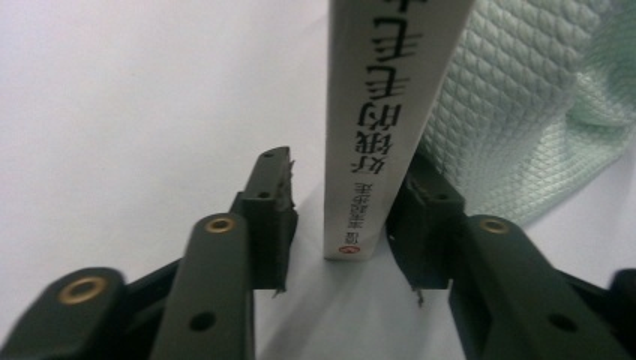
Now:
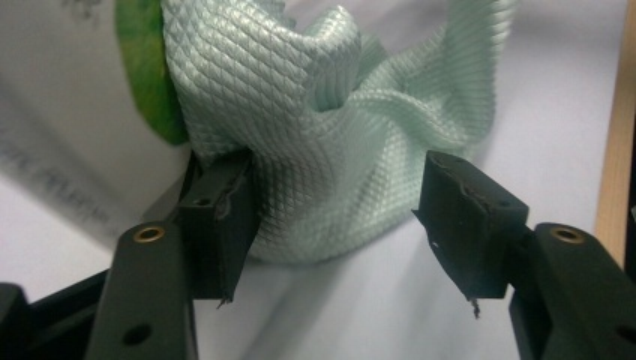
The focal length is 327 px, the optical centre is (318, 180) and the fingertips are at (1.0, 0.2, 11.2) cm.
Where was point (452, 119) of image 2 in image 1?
[617, 93]
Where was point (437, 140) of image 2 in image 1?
[595, 117]
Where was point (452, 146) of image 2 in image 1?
[612, 124]
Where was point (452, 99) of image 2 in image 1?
[617, 70]
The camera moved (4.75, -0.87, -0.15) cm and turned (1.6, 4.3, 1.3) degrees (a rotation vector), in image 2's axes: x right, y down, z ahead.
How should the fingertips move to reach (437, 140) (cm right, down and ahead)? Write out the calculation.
Match in image 1: (595, 117)
Lens distortion: small
Corrected for the turn = (595, 117) rotated by (-1.6, -4.3, -1.3) degrees = (553, 124)
Shift in x = 553 - 437 = 116 px
Pixels from centre = 553 - 318 = 235 px
Depth = (focal length * move right - pixels from centre * move ahead) / shift = (327 * 4.75 - 235 * (-0.15)) / 116 = (1553.25 - (-35.25)) / 116 = 1588.5 / 116 = 13.7 cm
Right of the camera = (x - centre x) * depth / focal length = (437 - 318) * 13.7 / 327 = 5.0 cm
Down from the camera = (y - centre y) * depth / focal length = (140 - 180) * 13.7 / 327 = -1.7 cm
From the fingertips = (right, down, depth) - fingertips = (5.0, -1.7, 13.7) - (1.0, 0.2, 11.2) = (4.0, -1.9, 2.5) cm
Would closing now pinch that exact spot? no
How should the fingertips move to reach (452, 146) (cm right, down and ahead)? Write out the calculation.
Match in image 1: (612, 124)
Lens distortion: small
Corrected for the turn = (612, 124) rotated by (-1.6, -4.3, -1.3) degrees = (568, 131)
Shift in x = 568 - 452 = 116 px
Pixels from centre = 568 - 318 = 250 px
Depth = (focal length * move right - pixels from centre * move ahead) / shift = (327 * 4.75 - 250 * (-0.15)) / 116 = (1553.25 - (-37.5)) / 116 = 1590.75 / 116 = 13.7 cm
Right of the camera = (x - centre x) * depth / focal length = (452 - 318) * 13.7 / 327 = 5.6 cm
Down from the camera = (y - centre y) * depth / focal length = (146 - 180) * 13.7 / 327 = -1.4 cm
From the fingertips = (right, down, depth) - fingertips = (5.6, -1.4, 13.7) - (1.0, 0.2, 11.2) = (4.6, -1.6, 2.5) cm
Would closing now pinch that exact spot? no
